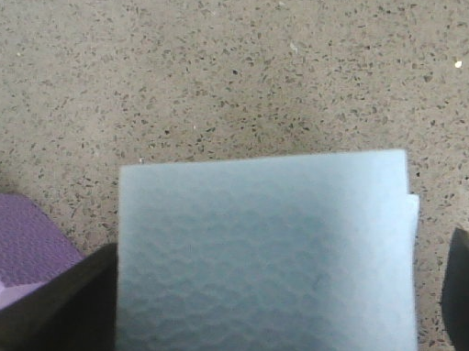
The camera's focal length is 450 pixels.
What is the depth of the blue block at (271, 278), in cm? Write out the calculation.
Real size ≈ 5.6 cm
Endpoints: (119, 278), (412, 278)
Size in pixels = 412 - 119 = 293 px
Depth = focal length * real size / size in pixels = 450 * 5.6 / 293 = 8.6 cm
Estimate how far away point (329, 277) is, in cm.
8.3
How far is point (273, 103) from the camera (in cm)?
22.2
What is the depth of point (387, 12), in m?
0.22
